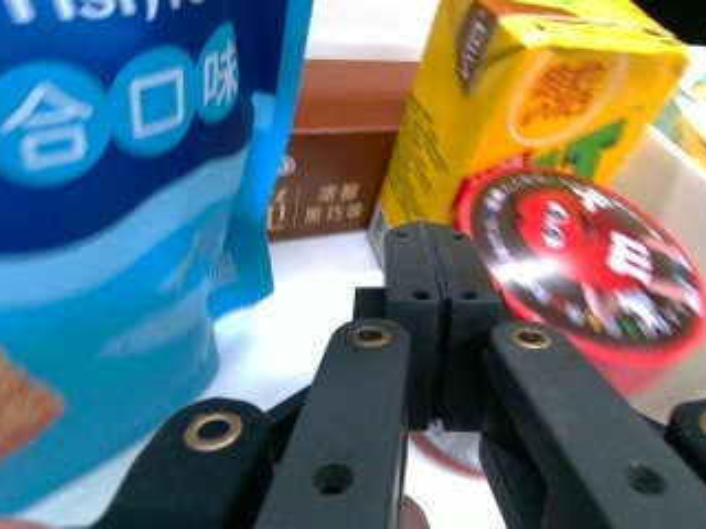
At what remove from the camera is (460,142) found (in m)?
0.132

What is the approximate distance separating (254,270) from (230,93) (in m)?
0.069

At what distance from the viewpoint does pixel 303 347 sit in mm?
166

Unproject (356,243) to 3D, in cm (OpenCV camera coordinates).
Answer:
(0.2, -0.9, 20.1)

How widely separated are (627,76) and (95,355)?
146 mm

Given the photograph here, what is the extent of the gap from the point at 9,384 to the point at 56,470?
4.1 centimetres

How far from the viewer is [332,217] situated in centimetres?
19.2

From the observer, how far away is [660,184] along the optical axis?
0.484 ft

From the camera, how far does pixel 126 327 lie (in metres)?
0.099

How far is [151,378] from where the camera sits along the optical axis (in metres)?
0.117

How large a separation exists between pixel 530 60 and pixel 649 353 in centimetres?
7.1

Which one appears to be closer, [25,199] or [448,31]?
[25,199]

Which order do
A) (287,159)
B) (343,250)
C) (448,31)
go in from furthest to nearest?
(343,250) > (287,159) > (448,31)

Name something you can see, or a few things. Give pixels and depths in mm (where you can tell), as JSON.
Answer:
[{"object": "yellow juice carton", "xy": [523, 104], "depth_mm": 121}, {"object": "brown box", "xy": [329, 166], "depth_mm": 171}, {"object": "round red-lidded tub", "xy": [583, 263]}]

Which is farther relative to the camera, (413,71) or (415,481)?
(413,71)

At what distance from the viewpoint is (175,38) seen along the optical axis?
0.075 metres

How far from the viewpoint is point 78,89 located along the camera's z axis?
0.227 ft

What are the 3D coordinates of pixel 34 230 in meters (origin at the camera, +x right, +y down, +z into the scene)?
(-0.048, -0.005, 0.076)
